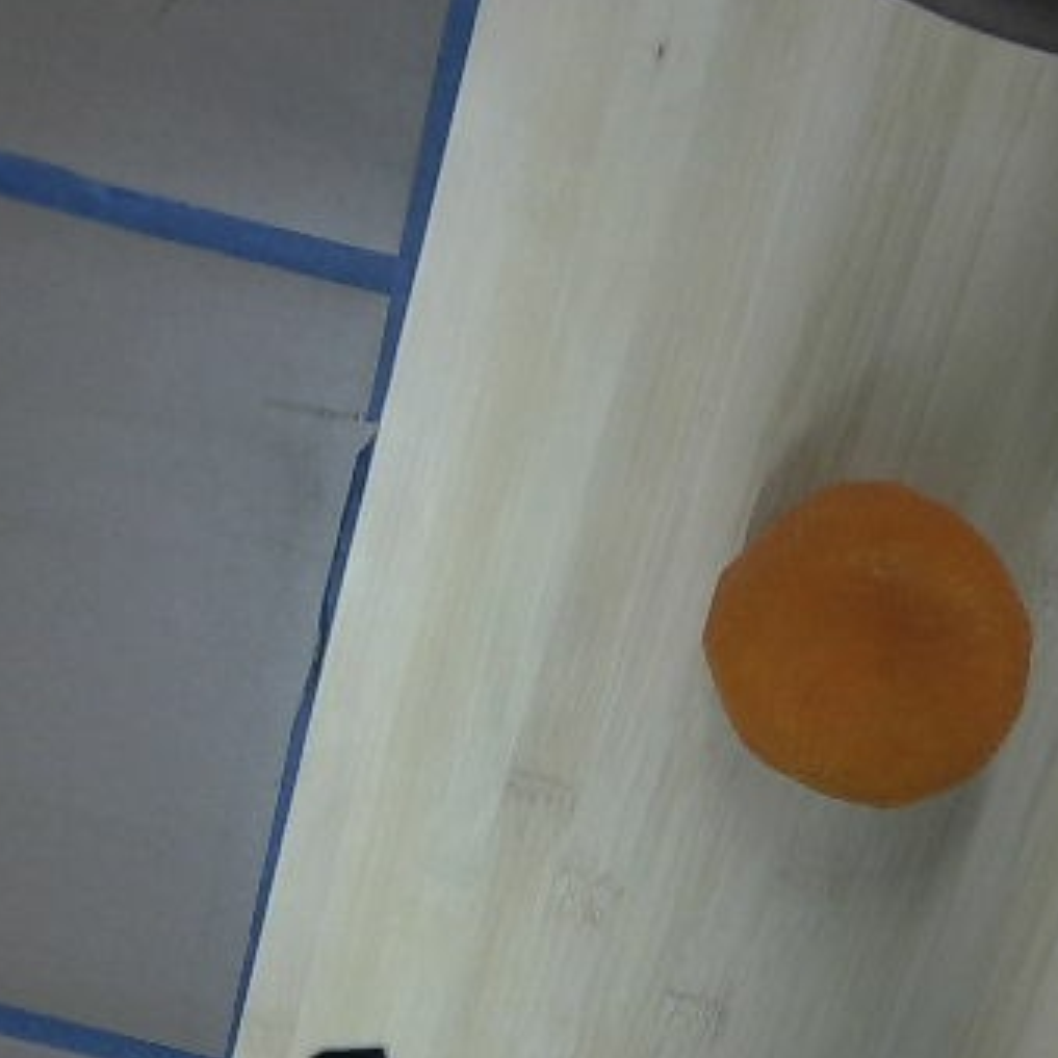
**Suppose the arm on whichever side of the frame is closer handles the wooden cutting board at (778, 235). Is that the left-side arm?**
no

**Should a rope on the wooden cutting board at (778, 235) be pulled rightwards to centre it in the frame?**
no

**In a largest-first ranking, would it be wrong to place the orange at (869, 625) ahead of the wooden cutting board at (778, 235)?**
yes

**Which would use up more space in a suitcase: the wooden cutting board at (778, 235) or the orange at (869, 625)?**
the wooden cutting board

